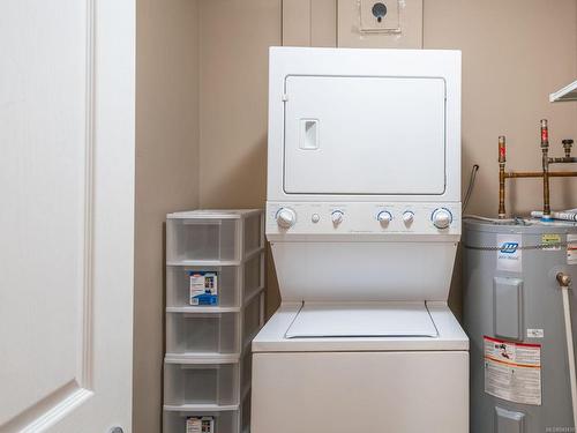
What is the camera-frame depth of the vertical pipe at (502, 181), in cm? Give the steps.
Edge pixels: (502, 135), (501, 218)
True span parallel to the image plane ≈ 39.1 cm
Span in pixels = √((502 − 501)² + (218 − 135)²) = 83 px
Focal length ≈ 400 px
Distance = focal length × true span ÷ span in pixels = 400 × 39.1 ÷ 83 = 188.4 cm
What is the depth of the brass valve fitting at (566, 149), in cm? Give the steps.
Edge pixels: (567, 138), (567, 157)
True span parallel to the image plane ≈ 9.0 cm
Span in pixels = 157 − 138 = 19 px
Distance = focal length × true span ÷ span in pixels = 400 × 9.0 ÷ 19 = 189.5 cm
